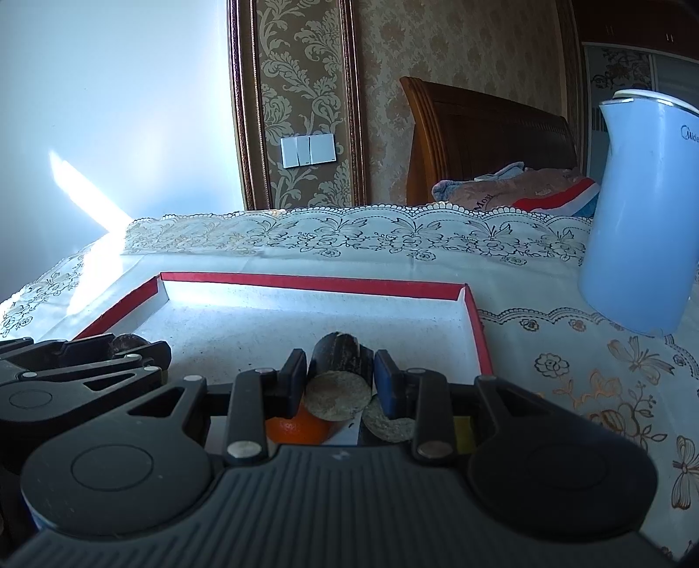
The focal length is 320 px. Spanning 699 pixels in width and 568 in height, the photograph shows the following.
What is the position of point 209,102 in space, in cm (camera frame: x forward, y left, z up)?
(76.3, 36.3, 48.4)

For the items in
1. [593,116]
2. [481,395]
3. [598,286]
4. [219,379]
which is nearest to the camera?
[481,395]

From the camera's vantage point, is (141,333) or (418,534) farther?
(141,333)

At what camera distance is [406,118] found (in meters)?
1.125

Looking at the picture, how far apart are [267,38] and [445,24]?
2.888 ft

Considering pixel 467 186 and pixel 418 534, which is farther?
pixel 467 186

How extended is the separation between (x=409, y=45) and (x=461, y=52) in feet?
1.141

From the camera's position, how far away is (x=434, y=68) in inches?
44.19

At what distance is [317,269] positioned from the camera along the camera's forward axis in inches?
15.04

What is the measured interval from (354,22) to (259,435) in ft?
3.807

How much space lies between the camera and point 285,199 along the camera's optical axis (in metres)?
0.938

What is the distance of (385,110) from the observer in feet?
3.505

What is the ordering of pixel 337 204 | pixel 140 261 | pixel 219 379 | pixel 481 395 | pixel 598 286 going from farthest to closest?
pixel 337 204, pixel 140 261, pixel 598 286, pixel 219 379, pixel 481 395

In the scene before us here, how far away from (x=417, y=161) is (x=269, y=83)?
0.612m

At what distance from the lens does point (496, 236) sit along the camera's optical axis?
1.499 ft

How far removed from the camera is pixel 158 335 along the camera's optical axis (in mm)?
275

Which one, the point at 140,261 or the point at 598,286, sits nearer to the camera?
the point at 598,286

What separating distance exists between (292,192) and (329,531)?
0.962m

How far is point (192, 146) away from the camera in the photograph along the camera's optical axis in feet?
2.601

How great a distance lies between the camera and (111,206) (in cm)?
73.5

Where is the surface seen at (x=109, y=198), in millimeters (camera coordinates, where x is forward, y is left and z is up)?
(723, 644, 218)

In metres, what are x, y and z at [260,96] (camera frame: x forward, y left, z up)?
(0.783, 0.218, 0.495)

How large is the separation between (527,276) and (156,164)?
901 mm
